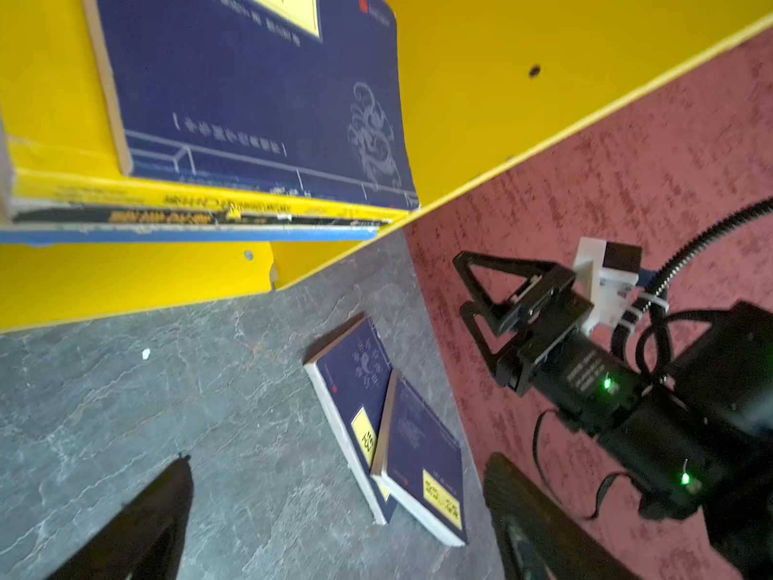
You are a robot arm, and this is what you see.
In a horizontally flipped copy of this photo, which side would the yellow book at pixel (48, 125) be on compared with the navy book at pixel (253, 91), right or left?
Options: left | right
right
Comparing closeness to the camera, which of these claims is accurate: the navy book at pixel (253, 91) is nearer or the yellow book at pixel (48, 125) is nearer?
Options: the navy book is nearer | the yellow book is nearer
the yellow book is nearer
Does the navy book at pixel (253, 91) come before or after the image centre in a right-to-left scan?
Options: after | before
after
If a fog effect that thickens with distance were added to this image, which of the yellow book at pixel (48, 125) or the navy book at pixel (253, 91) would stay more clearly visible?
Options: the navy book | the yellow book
the yellow book
